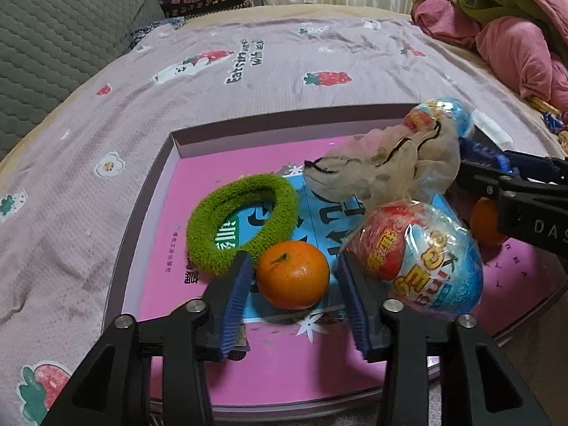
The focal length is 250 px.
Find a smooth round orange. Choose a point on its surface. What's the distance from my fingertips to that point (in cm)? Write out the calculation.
Where the fingertips would meet: at (296, 258), depth ≈ 13.1 cm
Smooth round orange: at (293, 272), depth ≈ 11.2 cm
Forward = object depth − fingertip depth = 11.2 − 13.1 = -1.9 cm
Right of the fingertips ≈ -0.2 cm
Down from the fingertips ≈ 0.2 cm
Distance = √(forward² + right² + down²) = √((-1.9)² + (-0.2)² + 0.2²) = 1.9 cm
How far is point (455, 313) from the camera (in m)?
0.083
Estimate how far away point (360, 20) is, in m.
0.676
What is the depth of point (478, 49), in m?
0.524
